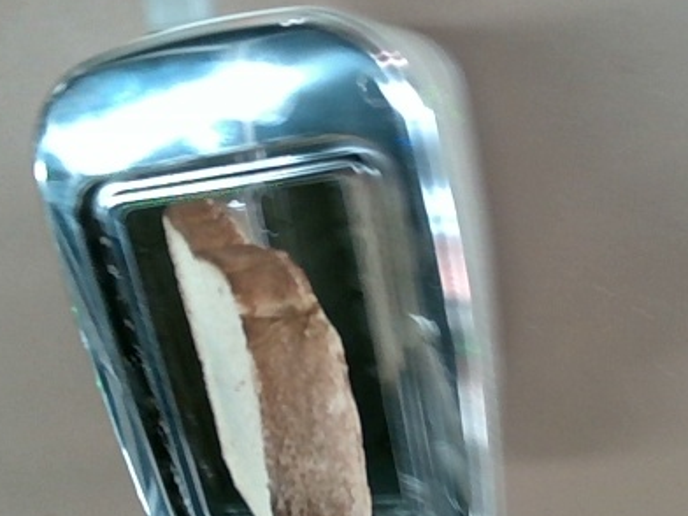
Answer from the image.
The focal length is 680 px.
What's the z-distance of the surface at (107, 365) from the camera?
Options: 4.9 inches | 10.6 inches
10.6 inches
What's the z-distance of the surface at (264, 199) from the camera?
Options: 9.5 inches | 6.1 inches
9.5 inches
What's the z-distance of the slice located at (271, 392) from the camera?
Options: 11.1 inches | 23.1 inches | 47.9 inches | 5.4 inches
5.4 inches
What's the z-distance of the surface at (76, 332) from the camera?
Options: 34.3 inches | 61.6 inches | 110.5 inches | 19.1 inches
19.1 inches
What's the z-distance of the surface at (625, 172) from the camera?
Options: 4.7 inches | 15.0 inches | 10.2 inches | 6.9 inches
15.0 inches
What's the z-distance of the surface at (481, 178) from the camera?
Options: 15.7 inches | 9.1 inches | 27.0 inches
15.7 inches
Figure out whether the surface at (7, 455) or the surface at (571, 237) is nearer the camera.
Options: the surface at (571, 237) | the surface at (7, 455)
the surface at (571, 237)
